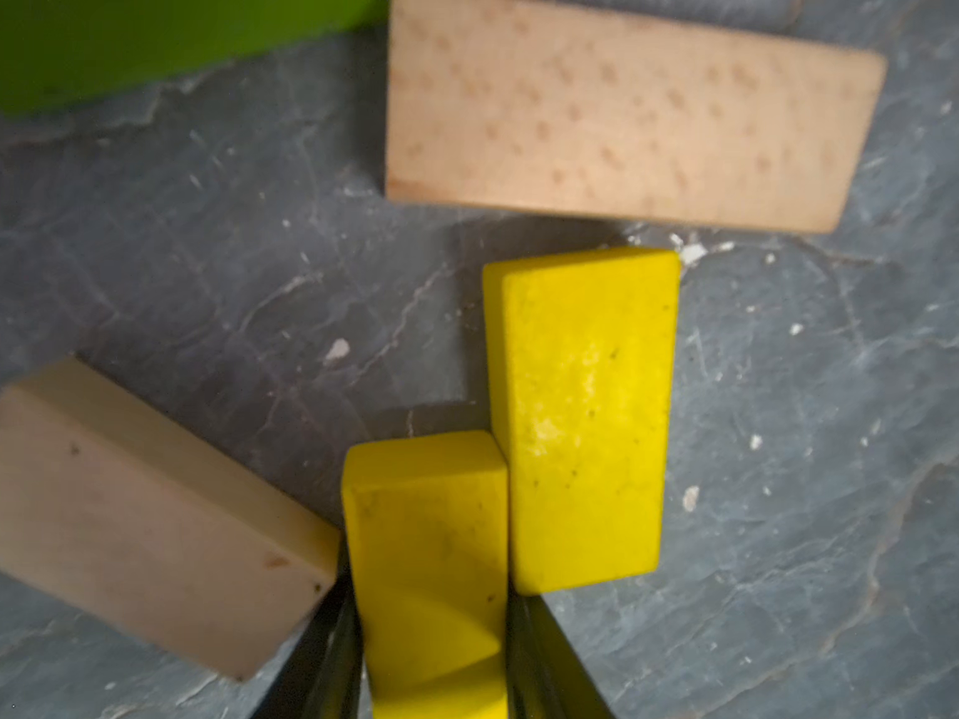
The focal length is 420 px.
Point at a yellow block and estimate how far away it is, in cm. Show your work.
Position in the image: (581, 311)
Endpoints: (580, 253), (600, 581)
Apparent span = √((600 − 580)² + (581 − 253)²) = 329 px
Real span ≈ 5.8 cm
Depth = focal length × real span / apparent span = 420 × 5.8 / 329 = 7.4 cm
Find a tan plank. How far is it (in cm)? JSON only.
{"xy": [556, 107], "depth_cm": 5.7}
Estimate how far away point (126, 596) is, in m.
0.071
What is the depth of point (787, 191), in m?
0.064
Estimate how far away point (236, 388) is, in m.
0.076
